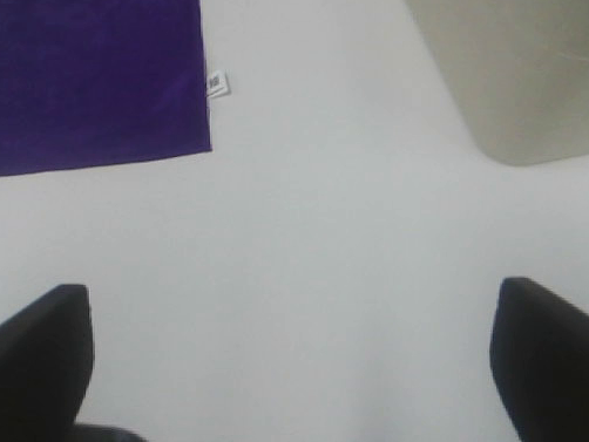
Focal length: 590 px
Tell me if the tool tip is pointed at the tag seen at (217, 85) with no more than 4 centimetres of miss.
no
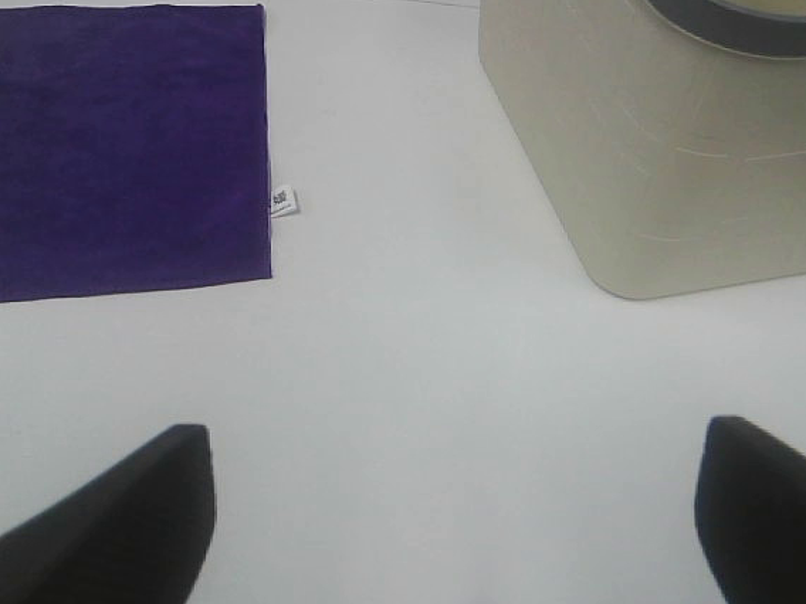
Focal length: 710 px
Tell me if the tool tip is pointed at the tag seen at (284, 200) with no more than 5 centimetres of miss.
no
